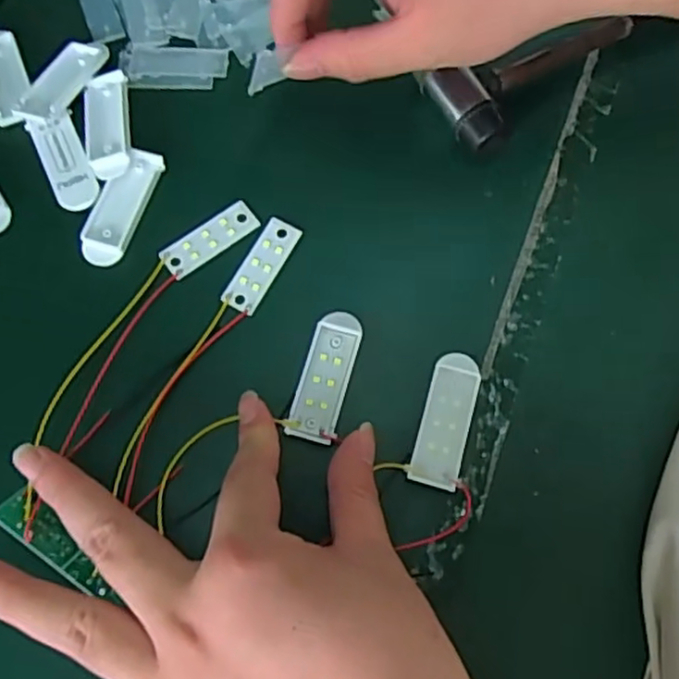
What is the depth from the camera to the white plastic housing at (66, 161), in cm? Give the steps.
Opposite edges: (46, 121), (85, 210)
Physical size across the view ≈ 4.6 cm
Size in pixels = sqrt((85 - 46)^2 + (210 - 121)^2) = 97 px
Focal length ≈ 670 px
Distance from the camera = focal length * physical size / size in pixels = 670 * 4.6 / 97 = 31.8 cm
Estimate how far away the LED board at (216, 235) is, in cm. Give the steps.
Opposite edges: (166, 268), (252, 212)
Physical size across the view ≈ 4.7 cm
Size in pixels = sqrt((252 - 166)^2 + (268 - 212)^2) = 103 px
Distance from the camera = focal length * physical size / size in pixels = 670 * 4.7 / 103 = 30.6 cm
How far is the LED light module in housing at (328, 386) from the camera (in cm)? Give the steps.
Opposite edges: (346, 312), (306, 439)
Physical size across the view ≈ 5.7 cm
Size in pixels = sqrt((346 - 306)^2 + (439 - 312)^2) = 133 px
Distance from the camera = focal length * physical size / size in pixels = 670 * 5.7 / 133 = 28.7 cm
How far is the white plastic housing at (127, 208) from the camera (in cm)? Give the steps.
Opposite edges: (146, 151), (91, 265)
Physical size across the view ≈ 5.8 cm
Size in pixels = sqrt((146 - 91)^2 + (265 - 151)^2) = 127 px
Distance from the camera = focal length * physical size / size in pixels = 670 * 5.8 / 127 = 30.6 cm
